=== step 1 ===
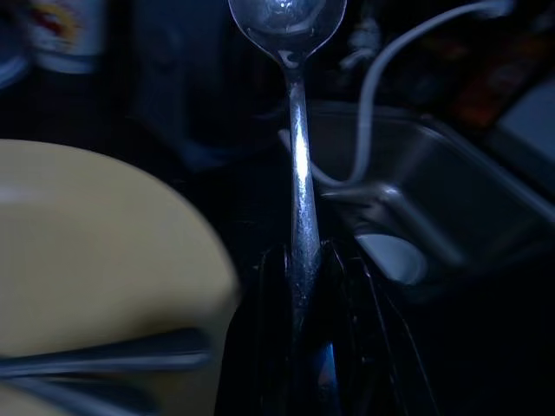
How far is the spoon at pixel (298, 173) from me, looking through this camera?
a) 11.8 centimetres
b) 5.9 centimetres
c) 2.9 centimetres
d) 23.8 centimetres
a
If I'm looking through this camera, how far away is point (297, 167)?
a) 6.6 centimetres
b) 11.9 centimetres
b
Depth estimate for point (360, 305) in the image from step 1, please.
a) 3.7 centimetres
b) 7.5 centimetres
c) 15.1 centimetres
b
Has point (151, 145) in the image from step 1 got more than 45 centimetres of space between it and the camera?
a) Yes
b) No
b
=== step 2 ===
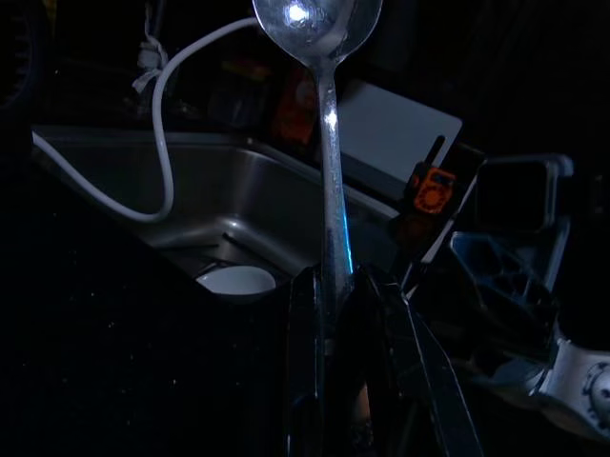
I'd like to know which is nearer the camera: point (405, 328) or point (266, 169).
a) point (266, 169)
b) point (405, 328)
b
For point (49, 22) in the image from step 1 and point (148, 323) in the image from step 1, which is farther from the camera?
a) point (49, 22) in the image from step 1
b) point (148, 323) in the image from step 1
a
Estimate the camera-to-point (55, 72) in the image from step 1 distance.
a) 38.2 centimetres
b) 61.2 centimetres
a
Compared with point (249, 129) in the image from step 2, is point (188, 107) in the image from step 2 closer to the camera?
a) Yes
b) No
a
